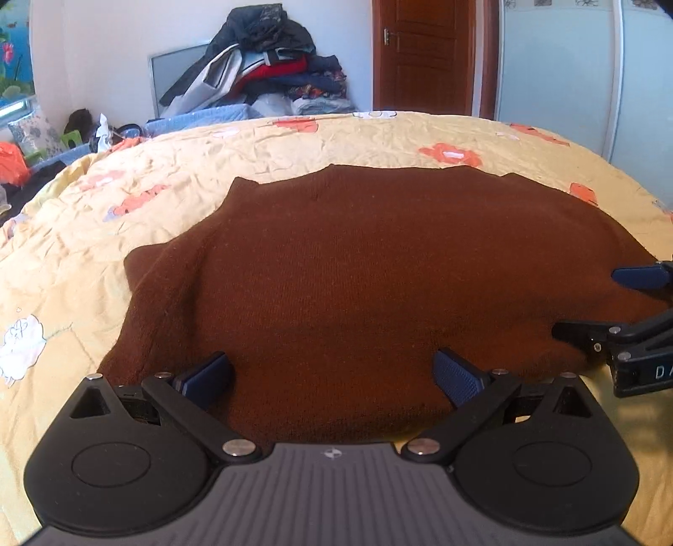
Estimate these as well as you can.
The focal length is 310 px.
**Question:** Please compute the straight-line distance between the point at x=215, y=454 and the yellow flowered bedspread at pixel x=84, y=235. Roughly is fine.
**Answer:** 328 mm

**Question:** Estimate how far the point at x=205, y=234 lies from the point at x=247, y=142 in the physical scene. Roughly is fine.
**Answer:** 338 mm

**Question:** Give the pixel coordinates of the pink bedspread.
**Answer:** This photo doesn't show any pink bedspread.

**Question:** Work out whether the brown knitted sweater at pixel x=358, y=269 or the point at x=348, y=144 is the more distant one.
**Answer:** the point at x=348, y=144

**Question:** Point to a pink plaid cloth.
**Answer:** I can't answer that: there isn't a pink plaid cloth in the photo.

